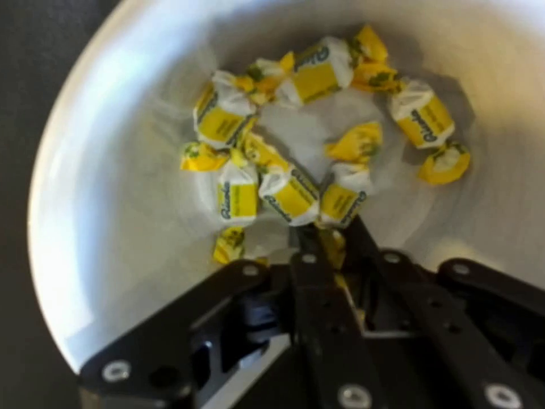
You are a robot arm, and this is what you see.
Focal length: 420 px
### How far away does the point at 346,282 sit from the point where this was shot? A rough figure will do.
Approx. 15 centimeters.

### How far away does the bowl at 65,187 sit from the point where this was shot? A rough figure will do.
Approx. 11 centimeters.

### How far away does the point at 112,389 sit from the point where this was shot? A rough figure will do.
Approx. 8 centimeters.

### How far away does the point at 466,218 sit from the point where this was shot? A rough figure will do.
Approx. 16 centimeters.

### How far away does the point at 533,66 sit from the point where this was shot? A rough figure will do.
Approx. 12 centimeters.

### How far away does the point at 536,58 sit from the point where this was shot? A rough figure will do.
Approx. 11 centimeters.

